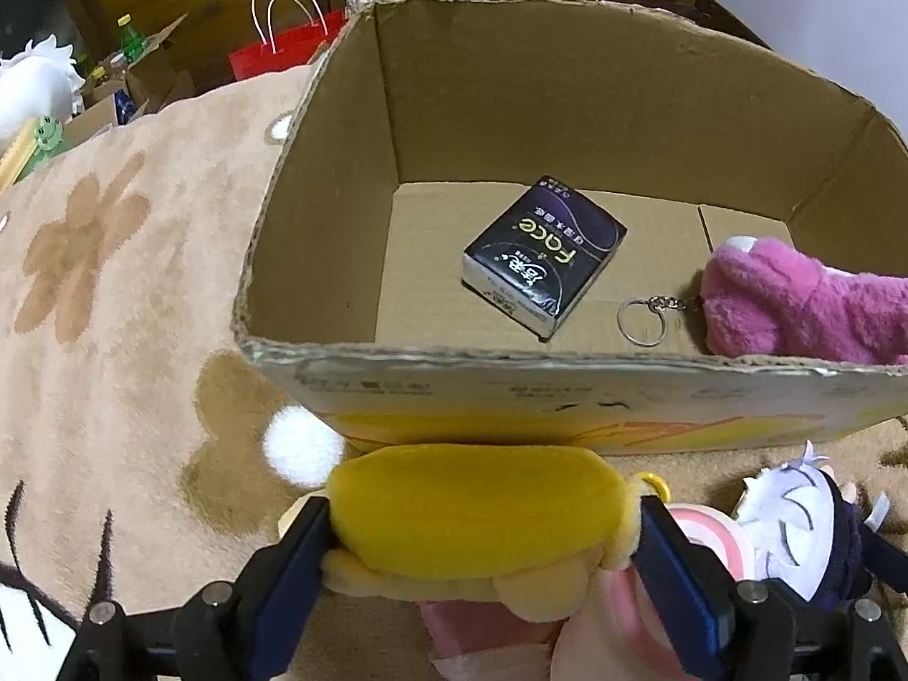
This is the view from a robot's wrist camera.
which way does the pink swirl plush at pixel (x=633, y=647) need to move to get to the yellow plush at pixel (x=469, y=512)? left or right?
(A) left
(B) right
A
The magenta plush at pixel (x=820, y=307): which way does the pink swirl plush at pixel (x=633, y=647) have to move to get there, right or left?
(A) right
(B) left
A
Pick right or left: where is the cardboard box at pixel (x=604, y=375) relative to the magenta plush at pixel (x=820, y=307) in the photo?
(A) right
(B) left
B
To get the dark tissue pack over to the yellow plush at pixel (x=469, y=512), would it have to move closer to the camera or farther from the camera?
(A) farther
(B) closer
B
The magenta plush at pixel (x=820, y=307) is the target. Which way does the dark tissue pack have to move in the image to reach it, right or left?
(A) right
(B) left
A
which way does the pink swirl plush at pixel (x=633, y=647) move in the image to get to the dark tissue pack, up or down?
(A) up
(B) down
A
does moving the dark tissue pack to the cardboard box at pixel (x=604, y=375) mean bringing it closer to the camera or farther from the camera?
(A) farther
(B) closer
B
